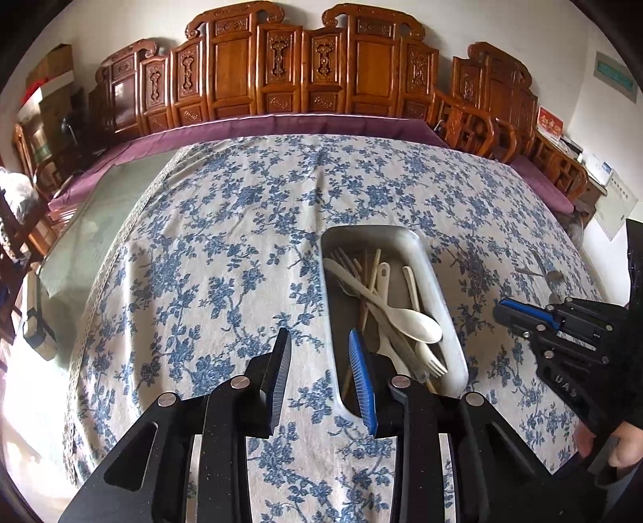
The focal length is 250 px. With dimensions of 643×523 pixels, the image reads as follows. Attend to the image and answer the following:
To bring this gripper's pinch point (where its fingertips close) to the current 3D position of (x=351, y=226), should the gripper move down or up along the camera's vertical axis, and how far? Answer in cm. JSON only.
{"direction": "up", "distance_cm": 9.1}

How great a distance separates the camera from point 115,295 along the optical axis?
10.62 inches

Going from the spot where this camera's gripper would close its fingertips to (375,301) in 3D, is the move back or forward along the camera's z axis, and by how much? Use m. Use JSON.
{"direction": "forward", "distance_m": 0.131}

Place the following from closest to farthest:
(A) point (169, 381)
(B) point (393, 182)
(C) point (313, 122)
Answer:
(A) point (169, 381), (B) point (393, 182), (C) point (313, 122)

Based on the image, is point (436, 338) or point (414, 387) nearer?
point (414, 387)

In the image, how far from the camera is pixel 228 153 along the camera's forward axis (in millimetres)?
507

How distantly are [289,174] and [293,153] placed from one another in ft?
0.318

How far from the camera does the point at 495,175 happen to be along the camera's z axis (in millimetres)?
542

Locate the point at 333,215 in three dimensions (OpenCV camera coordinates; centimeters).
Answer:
(2.0, -9.1, 37.7)

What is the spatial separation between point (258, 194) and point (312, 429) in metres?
0.366

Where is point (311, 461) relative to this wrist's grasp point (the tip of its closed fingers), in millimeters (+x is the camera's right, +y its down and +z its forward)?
(-9, 138, 50)

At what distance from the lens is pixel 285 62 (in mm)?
855

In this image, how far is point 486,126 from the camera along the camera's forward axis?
639 millimetres

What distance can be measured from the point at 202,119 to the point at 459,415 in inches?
56.57

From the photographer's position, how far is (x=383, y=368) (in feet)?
0.311

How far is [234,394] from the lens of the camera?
0.243 feet

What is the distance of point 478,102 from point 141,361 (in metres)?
1.698

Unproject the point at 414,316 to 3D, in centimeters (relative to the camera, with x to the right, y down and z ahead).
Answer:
(10.1, 4.6, 25.1)

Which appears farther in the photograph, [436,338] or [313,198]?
[313,198]

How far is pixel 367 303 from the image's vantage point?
0.267m

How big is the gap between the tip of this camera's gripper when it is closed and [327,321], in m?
0.083

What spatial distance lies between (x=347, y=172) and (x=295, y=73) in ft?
2.940

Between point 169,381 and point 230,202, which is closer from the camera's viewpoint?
point 169,381

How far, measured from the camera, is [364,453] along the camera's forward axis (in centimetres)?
18.6

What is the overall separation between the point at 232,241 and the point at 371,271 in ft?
0.643

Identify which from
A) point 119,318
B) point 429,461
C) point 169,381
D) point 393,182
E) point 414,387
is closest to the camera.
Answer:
point 429,461

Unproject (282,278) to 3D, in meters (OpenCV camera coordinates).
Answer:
(-0.048, 0.005, 0.303)
